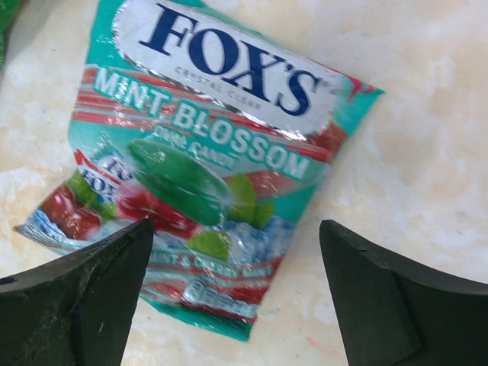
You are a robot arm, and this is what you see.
length (the teal snack at [173, 175]) = 0.051 meters
dist the teal snack at [173, 175] to the glossy teal candy packet at [209, 131] = 0.025 meters
the glossy teal candy packet at [209, 131] depth from viewpoint = 0.125 meters
depth to the teal snack at [173, 175] = 0.130 meters
